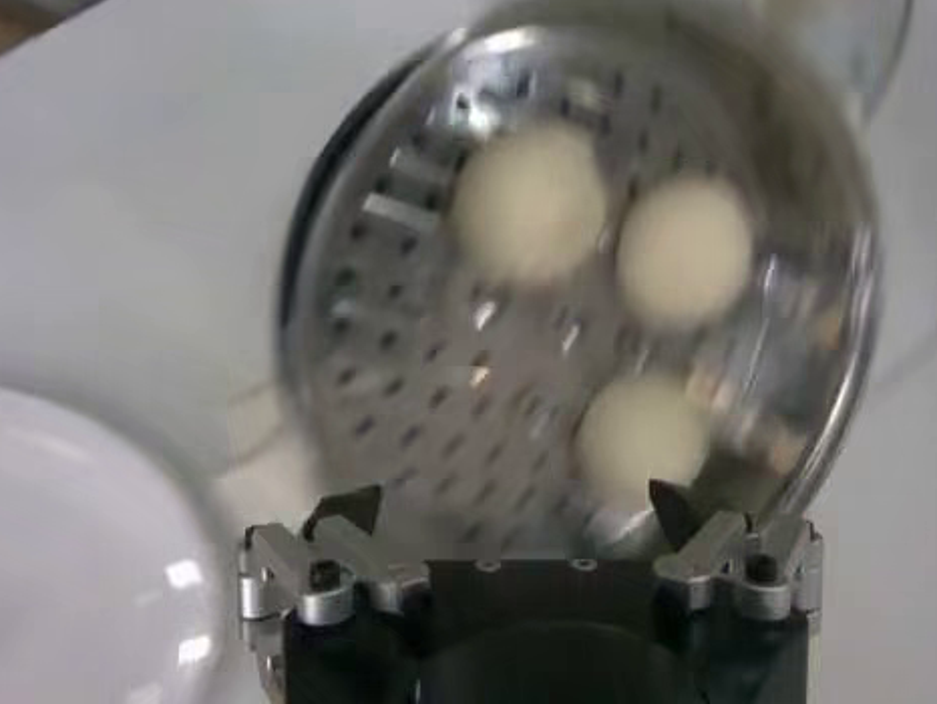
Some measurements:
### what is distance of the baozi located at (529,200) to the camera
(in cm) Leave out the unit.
30.1

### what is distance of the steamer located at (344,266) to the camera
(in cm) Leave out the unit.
30.9

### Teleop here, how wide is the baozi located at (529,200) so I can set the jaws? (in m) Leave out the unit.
0.073

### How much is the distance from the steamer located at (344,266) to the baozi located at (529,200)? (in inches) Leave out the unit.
3.6

